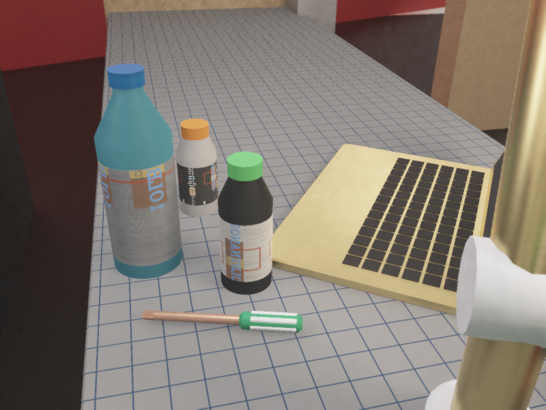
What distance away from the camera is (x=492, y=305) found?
0.272 meters

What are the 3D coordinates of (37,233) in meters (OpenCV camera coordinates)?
(-0.767, 0.092, 1.772)

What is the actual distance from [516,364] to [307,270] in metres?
0.248

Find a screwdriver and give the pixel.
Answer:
[241,320]

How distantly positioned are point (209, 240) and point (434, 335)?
0.247 metres

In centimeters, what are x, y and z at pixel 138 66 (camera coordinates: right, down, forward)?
(-11.3, -11.6, 45.7)

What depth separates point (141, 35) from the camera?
1.387m

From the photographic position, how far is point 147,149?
0.457m

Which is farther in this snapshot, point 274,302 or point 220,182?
point 220,182

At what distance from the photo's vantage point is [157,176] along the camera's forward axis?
474 mm

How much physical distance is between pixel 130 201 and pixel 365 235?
0.241 metres

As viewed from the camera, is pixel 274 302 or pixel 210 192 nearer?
pixel 274 302

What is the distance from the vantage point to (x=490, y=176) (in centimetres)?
68.5

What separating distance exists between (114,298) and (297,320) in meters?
0.169

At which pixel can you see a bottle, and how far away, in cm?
(196, 169), 58.8 cm

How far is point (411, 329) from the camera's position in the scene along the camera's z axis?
463 mm

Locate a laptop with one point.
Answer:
(389, 224)

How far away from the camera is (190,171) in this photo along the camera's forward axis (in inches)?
23.23

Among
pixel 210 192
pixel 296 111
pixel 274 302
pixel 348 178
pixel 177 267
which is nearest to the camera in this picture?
pixel 274 302

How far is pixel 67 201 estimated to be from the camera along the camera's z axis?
1.957 metres
